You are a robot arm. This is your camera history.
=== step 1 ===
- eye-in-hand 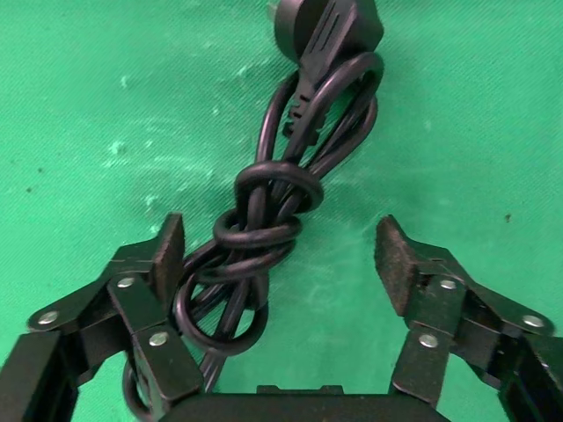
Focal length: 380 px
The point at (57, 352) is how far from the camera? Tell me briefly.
The point at (57, 352) sits about 8.7 centimeters away.
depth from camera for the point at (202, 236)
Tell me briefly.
Its depth is about 18.2 centimeters.
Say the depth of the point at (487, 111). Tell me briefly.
Somewhere near 17.1 centimeters.
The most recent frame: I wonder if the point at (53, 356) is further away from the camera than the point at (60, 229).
No.
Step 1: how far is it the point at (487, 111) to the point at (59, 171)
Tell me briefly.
They're about 19.6 centimeters apart.
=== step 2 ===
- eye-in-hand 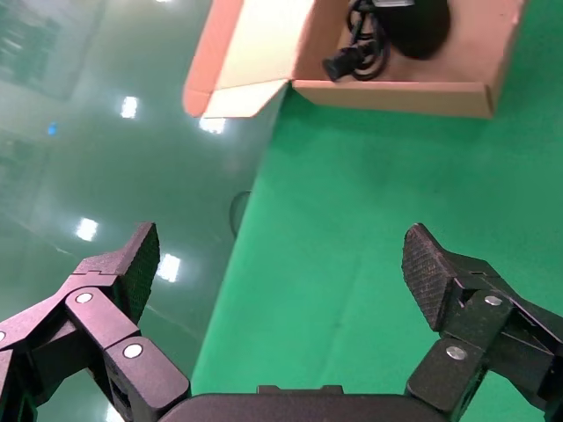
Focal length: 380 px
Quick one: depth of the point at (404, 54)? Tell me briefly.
37.0 centimeters.
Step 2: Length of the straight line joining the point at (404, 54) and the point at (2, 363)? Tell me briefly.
approx 38.6 centimeters
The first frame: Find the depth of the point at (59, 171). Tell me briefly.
Close to 17.6 centimeters.
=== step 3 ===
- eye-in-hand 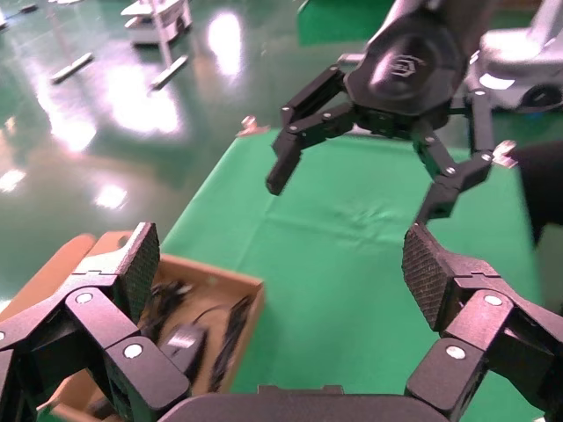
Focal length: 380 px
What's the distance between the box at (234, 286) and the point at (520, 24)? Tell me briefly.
Approximately 323.0 centimeters.
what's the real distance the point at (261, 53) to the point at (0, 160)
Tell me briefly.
About 203.2 centimeters apart.
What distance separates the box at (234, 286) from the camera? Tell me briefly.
Its depth is about 54.0 centimeters.
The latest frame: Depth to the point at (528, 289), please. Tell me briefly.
The depth is 56.4 centimeters.
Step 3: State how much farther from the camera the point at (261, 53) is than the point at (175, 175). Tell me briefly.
109.3 centimeters behind.
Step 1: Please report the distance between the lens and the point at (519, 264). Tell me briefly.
That's 18.4 centimeters.
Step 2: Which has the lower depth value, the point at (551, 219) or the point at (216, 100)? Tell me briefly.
Going with the point at (551, 219).
